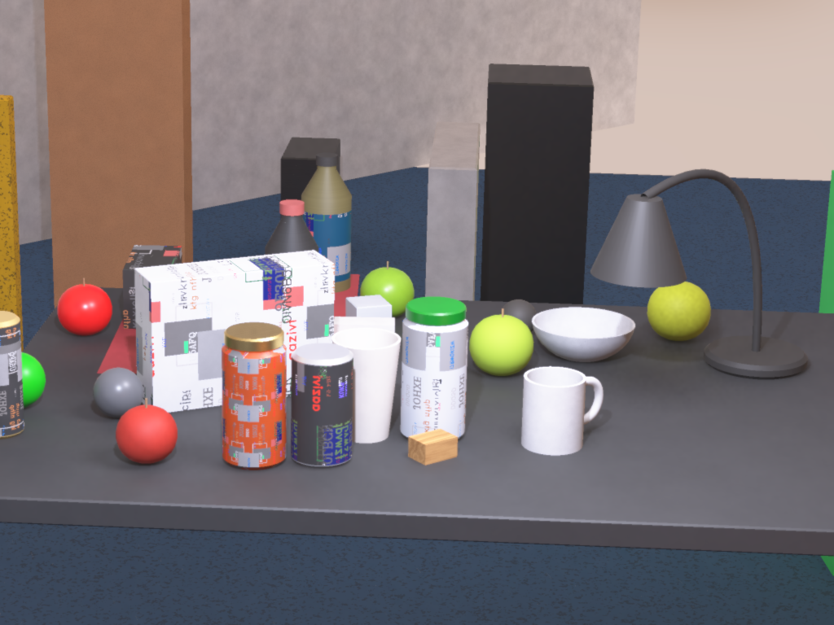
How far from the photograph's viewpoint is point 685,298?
247.0 centimetres

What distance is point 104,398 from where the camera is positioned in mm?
2164

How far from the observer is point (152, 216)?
15.879ft

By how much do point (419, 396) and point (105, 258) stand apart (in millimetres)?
2882

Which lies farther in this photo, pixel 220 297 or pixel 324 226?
pixel 324 226

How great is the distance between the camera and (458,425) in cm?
213.5

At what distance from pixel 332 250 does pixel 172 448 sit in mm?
659

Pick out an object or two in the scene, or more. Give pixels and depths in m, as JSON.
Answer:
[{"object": "bowl", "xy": [582, 332], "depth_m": 2.486}, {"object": "block", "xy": [432, 447], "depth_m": 2.078}]

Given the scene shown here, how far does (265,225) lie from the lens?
244.63 inches

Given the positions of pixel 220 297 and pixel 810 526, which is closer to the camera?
pixel 810 526

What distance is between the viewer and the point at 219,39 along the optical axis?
20.638 feet

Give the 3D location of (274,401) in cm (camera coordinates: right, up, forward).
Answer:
(-14.9, -9.4, 203.3)

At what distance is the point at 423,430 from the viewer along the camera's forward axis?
83.67 inches

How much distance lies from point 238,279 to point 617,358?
52.3cm

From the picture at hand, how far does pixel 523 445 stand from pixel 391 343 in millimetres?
185

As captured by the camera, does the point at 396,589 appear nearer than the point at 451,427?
No

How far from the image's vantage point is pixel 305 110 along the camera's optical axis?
6.62 metres

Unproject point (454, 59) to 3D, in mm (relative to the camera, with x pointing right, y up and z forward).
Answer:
(136, 925, 7074)
